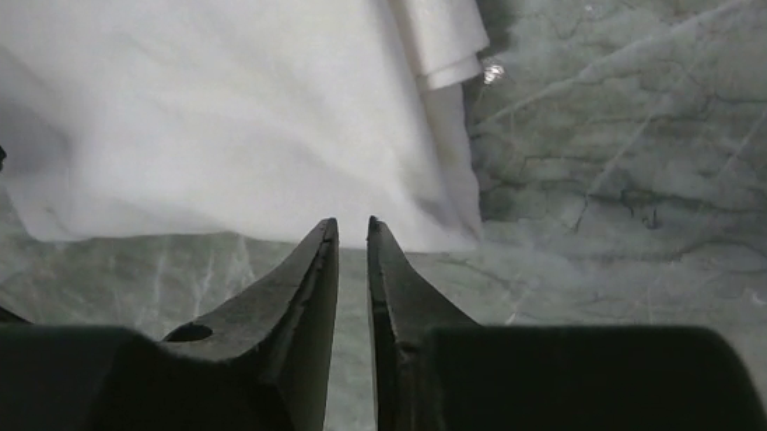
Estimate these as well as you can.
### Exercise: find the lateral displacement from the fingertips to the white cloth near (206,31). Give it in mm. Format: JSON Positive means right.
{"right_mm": -46}

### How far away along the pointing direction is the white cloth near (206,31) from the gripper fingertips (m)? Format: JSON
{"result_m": 0.060}

